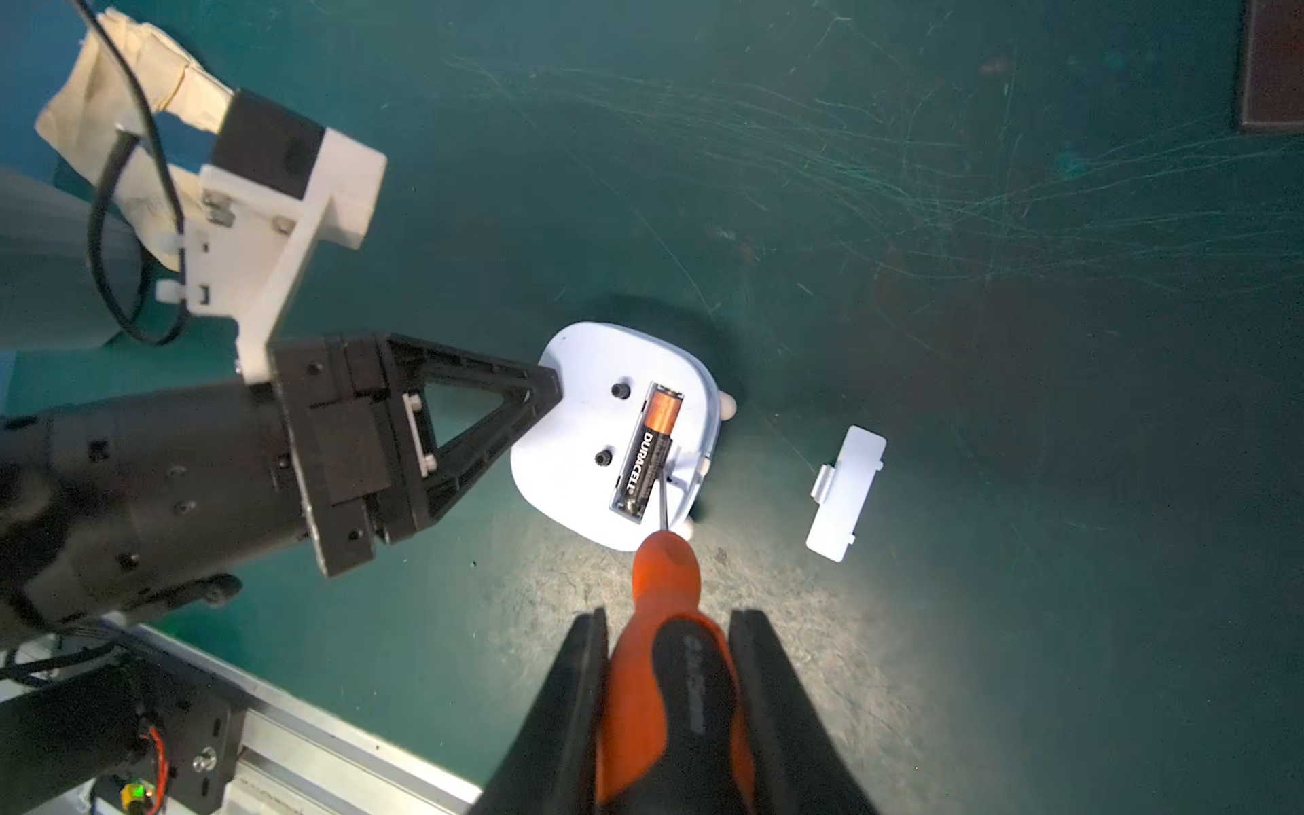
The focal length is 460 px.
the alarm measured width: 78mm
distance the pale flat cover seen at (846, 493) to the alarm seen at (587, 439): 122mm
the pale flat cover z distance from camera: 212mm
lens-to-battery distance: 201mm
